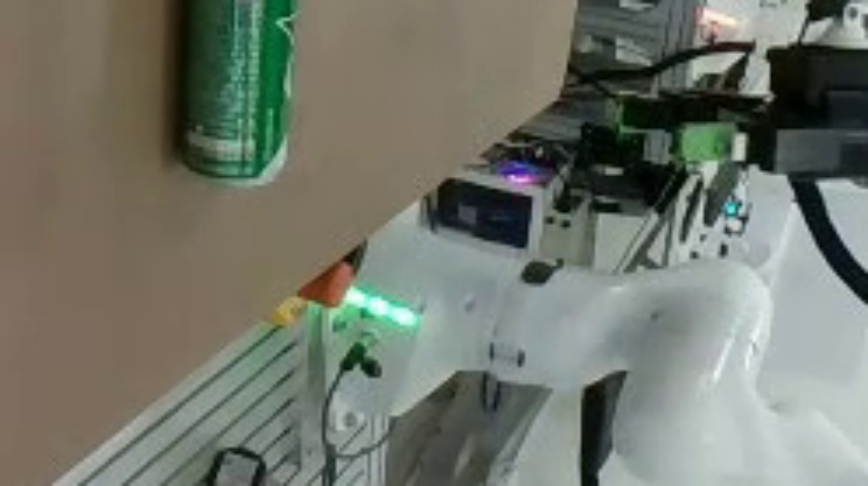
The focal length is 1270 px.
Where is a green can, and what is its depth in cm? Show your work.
Position in the image: (236, 36)
Opposite edges: (179, 39), (291, 44)
Span in pixels = sqrt((291 - 179)**2 + (44 - 39)**2) = 112 px
Physical span ~ 5.4 cm
Distance from the camera = focal length * physical span / span in pixels = 1270 * 5.4 / 112 = 61.2 cm
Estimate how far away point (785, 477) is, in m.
1.042
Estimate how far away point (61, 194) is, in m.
0.516
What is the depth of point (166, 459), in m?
0.940
